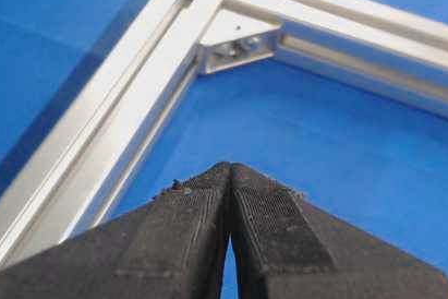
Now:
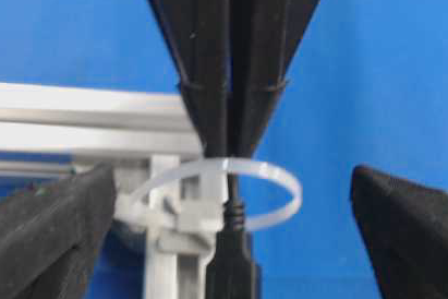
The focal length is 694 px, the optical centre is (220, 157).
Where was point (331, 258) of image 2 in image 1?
out of view
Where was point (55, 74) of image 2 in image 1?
out of view
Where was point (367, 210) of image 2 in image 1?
on the gripper
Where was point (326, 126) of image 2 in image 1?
out of view
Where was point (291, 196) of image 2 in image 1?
out of view
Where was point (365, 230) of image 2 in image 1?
on the gripper
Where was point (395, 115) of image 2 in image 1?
out of view
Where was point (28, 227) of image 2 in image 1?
on the gripper
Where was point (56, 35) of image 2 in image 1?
out of view
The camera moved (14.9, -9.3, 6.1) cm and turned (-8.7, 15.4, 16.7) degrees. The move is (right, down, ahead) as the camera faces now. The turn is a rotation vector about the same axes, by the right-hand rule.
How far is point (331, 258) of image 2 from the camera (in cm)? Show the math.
In image 1: out of view, so can't triangulate
Estimated depth ≈ 28.1 cm
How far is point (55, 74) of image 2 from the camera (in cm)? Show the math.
In image 1: out of view, so can't triangulate
Estimated depth ≈ 30.9 cm
